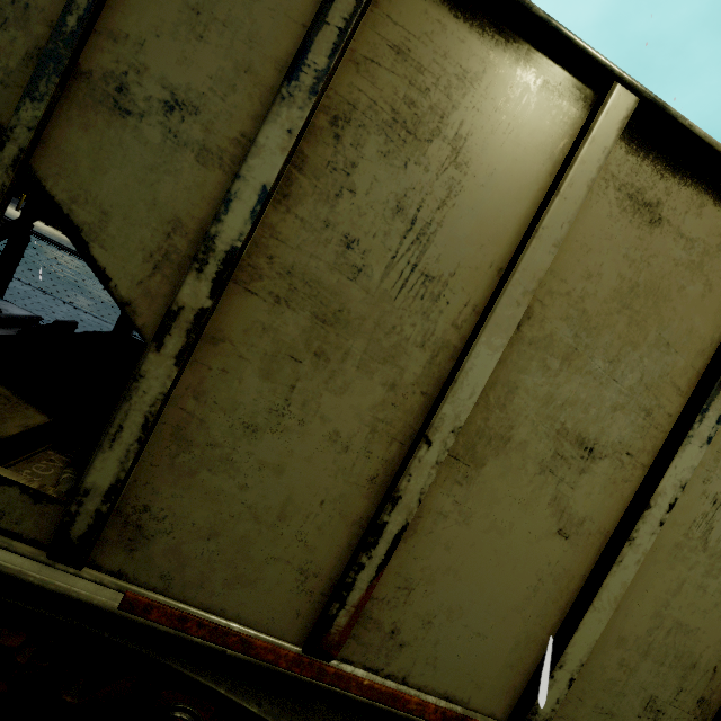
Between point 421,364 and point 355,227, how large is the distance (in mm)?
654

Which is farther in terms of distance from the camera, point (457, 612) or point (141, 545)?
point (457, 612)

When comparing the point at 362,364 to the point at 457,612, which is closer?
the point at 362,364

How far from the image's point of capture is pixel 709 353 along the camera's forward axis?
1767 mm

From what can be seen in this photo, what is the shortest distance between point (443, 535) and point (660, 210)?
1.82 metres

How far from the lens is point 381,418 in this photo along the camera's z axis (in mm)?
1606

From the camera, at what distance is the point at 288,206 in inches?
57.9

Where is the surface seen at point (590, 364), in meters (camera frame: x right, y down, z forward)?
(1.09, 0.02, 1.70)

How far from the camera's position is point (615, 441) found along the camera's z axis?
176 centimetres

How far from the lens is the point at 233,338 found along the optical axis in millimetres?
1498

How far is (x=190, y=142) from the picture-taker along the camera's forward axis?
1.40 meters

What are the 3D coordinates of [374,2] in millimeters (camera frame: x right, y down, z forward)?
(56, -1419, 1431)

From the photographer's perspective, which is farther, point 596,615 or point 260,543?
point 596,615

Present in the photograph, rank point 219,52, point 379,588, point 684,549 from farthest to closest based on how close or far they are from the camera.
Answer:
point 684,549
point 379,588
point 219,52

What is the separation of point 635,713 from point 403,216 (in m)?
2.85

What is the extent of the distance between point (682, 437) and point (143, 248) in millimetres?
2542

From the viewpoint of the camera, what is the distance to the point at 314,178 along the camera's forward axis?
1472 mm

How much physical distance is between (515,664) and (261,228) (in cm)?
241

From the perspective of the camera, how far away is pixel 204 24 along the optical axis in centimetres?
137

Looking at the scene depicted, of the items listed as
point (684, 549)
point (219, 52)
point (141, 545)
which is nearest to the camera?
point (219, 52)

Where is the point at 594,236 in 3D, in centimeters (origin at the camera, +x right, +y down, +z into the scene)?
(106, -57, 164)

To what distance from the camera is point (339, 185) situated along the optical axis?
4.87 feet

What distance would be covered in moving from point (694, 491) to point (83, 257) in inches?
118
